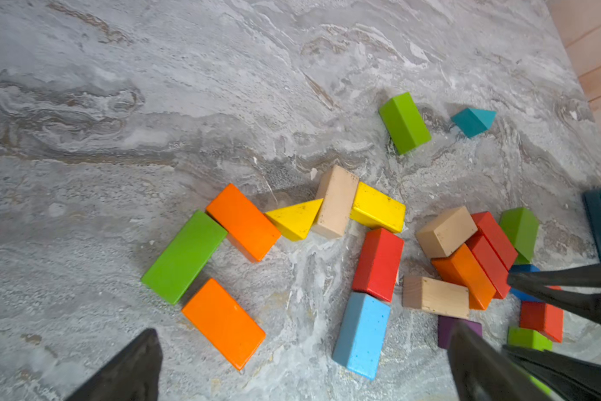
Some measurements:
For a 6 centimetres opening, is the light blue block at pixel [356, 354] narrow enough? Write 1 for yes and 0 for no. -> 1
